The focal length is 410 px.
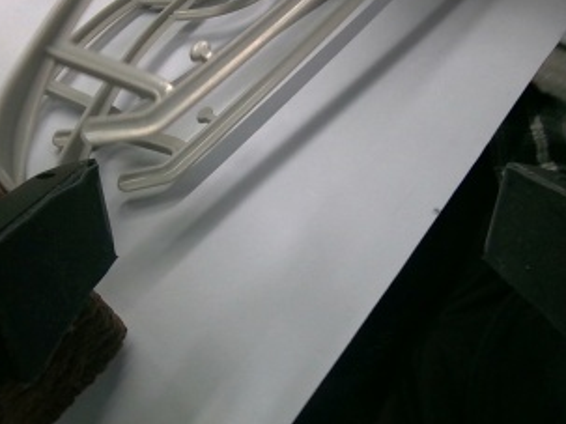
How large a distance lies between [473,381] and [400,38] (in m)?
0.230

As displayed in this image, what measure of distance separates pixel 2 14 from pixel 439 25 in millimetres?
312

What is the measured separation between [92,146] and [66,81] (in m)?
0.060

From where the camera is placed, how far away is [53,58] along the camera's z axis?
24.5 centimetres

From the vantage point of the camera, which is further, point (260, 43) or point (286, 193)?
point (260, 43)

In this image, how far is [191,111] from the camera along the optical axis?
0.239 meters

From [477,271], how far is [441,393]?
0.092 metres

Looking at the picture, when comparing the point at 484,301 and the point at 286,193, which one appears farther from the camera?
the point at 484,301

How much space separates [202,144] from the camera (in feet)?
0.741

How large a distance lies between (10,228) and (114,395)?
0.392ft

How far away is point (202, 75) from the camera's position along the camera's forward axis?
0.839 ft

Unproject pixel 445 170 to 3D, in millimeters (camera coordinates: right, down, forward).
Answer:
(90, -23, 225)

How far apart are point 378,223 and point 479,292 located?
0.405 feet

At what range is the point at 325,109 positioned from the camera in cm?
24.6

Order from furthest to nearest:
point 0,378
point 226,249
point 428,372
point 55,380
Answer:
point 428,372
point 226,249
point 55,380
point 0,378

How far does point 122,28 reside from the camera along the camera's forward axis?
276 mm

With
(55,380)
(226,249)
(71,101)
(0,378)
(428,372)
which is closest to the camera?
(0,378)

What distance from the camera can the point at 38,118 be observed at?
8.95 inches

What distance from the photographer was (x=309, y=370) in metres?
0.165

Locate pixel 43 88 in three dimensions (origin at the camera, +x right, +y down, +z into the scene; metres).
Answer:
(-0.139, -0.071, 0.232)

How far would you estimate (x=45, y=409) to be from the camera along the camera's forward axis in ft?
0.451

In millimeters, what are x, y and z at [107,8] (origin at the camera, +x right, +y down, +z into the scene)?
(-119, -138, 273)

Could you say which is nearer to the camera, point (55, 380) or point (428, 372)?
point (55, 380)
